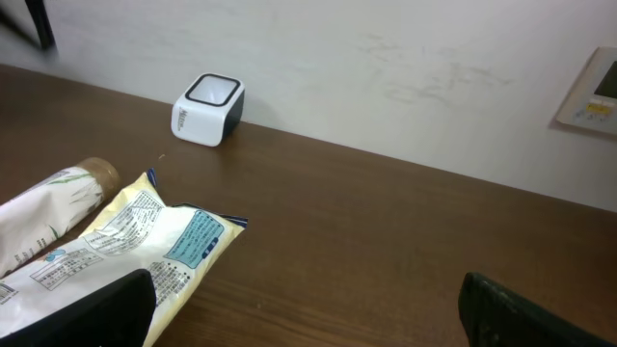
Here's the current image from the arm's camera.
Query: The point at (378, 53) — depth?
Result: ~55.2 centimeters
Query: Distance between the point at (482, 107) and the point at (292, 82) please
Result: ~35.2 centimeters
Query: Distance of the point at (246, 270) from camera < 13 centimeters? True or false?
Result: false
